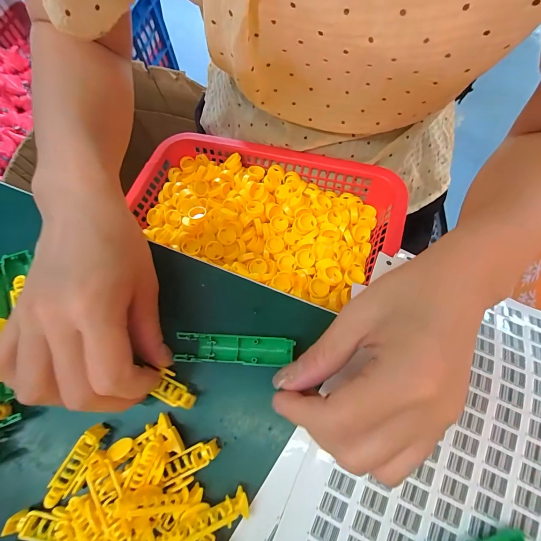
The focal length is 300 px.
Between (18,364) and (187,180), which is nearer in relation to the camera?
(18,364)

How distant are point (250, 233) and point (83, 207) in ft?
0.573

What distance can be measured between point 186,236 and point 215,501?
230mm

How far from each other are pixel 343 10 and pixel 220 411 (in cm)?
25.4

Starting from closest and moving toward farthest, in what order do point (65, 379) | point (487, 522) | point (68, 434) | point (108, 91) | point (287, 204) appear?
point (65, 379) → point (487, 522) → point (68, 434) → point (108, 91) → point (287, 204)

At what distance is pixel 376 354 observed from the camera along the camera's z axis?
0.438ft

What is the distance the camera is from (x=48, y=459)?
0.631 ft

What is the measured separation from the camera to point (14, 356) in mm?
153

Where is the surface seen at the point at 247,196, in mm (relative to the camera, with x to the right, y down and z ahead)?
(-25, -81, 323)

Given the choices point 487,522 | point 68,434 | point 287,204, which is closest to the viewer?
point 487,522

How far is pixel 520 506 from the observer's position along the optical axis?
173 mm

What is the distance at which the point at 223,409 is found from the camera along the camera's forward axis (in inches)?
7.77

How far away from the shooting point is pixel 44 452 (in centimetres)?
19.3

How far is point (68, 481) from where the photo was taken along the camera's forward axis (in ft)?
0.601

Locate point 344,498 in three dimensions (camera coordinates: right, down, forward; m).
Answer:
(0.044, 0.134, 0.177)

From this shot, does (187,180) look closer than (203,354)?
No

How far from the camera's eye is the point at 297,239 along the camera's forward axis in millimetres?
320

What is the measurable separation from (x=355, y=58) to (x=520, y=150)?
0.138 metres

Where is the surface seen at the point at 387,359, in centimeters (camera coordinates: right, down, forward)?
(5.0, 3.8, 12.7)

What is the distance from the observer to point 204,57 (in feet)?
2.138

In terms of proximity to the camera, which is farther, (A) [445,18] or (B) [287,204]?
(B) [287,204]

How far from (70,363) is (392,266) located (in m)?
0.228

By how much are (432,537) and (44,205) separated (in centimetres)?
30.1
